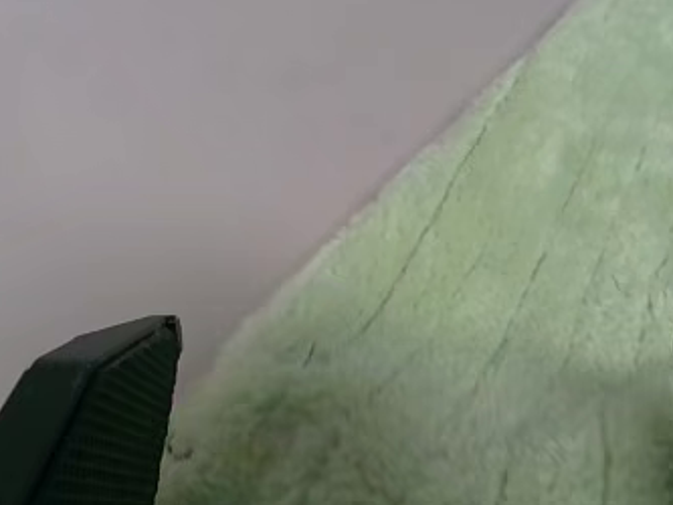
Could you figure out which of point column 613, row 257 and point column 605, row 417 is farther away?
=> point column 613, row 257
Range to point column 114, row 447?
=> 78 mm
please estimate depth for point column 577, row 233
=> 149 mm
In this picture, how far from the camera is point column 364, row 362?
=> 126 mm
Need depth of point column 552, row 489 from the camera.
=> 111 mm
Tell me how far into the scene point column 334, row 459 sits, measured from the camera.
=> 113 mm
